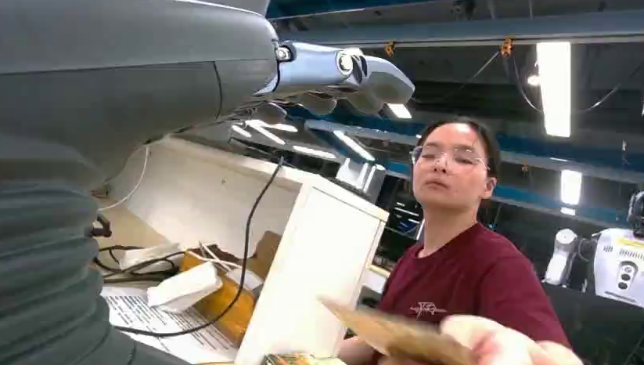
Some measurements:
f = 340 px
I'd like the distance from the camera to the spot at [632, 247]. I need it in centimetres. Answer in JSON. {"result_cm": 139}
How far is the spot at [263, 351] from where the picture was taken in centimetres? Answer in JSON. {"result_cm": 39}
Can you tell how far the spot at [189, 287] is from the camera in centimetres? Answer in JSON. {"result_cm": 45}
